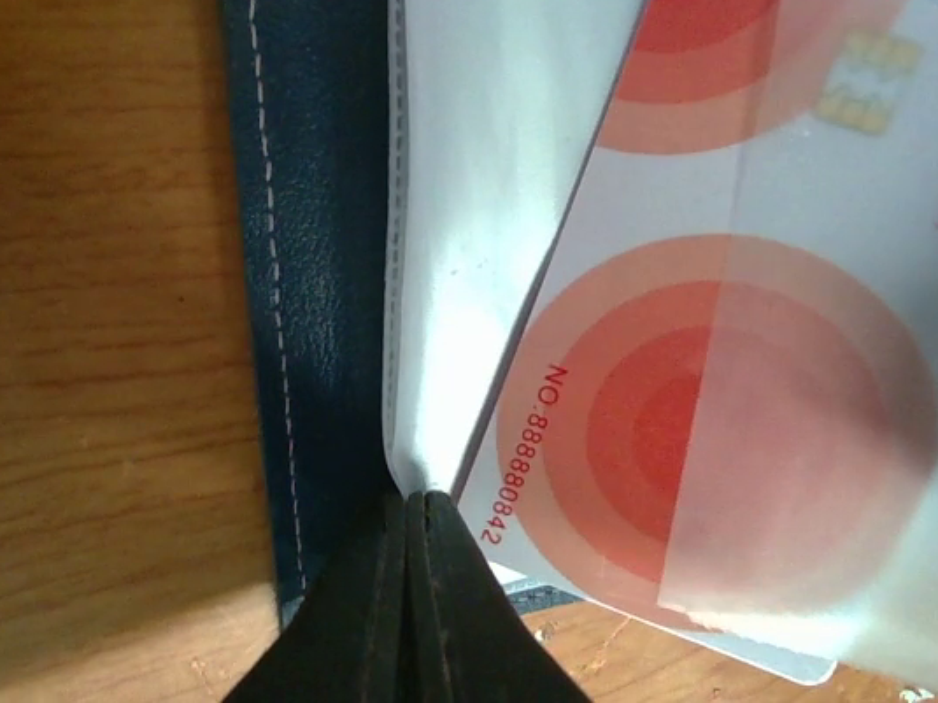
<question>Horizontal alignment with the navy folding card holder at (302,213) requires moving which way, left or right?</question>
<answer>left</answer>
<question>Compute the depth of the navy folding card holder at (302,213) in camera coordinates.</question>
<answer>about 0.08 metres</answer>
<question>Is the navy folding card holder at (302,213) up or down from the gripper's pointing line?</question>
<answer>up</answer>
